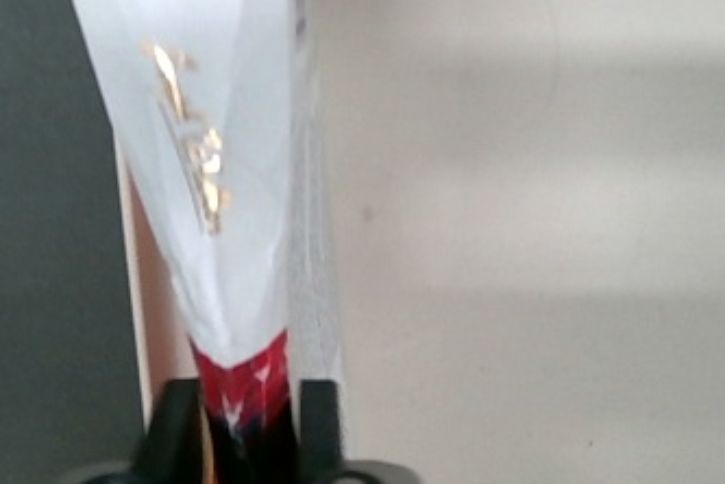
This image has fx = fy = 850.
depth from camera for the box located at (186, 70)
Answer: About 12.6 cm from the camera.
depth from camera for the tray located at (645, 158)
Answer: About 22.8 cm from the camera.
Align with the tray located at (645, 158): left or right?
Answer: Confirmed: right.
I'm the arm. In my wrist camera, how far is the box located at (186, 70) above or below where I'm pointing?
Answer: Go 6.9 cm up.
